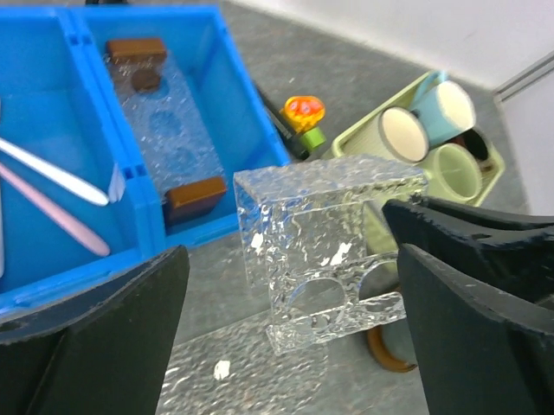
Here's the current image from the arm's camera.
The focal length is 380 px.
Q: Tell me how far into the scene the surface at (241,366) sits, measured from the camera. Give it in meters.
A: 0.414 m from the camera.
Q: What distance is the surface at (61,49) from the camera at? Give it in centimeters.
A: Somewhere near 37.4 cm.
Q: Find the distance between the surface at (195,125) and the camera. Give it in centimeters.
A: It's about 40.8 cm away.
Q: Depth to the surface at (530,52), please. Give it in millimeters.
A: 750 mm, roughly.
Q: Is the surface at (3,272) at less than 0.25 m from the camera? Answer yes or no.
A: no
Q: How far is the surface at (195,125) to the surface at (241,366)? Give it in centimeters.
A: That's roughly 26.8 cm.
